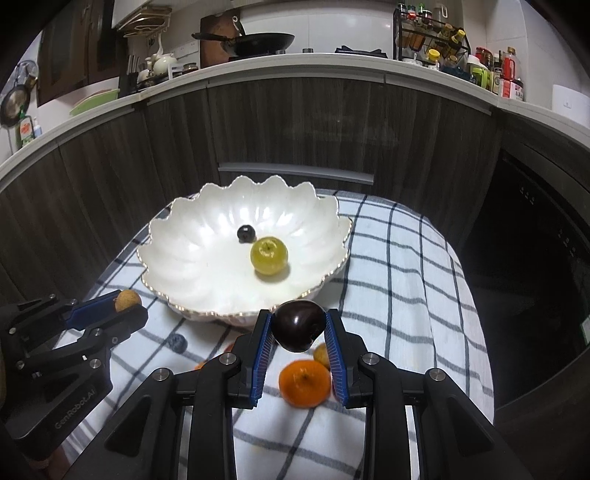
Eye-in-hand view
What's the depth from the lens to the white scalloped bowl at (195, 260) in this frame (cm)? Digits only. 31.9
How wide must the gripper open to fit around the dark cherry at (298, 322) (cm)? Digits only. 2.5
